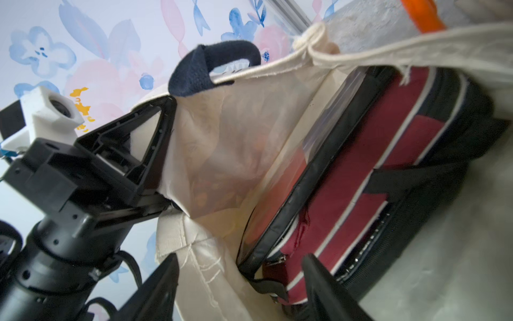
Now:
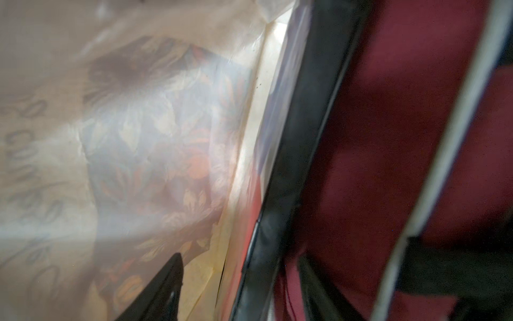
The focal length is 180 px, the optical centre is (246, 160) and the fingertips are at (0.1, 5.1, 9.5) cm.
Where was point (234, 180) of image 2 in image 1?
[273, 164]
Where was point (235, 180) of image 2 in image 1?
[274, 164]
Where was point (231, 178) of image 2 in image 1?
[273, 161]
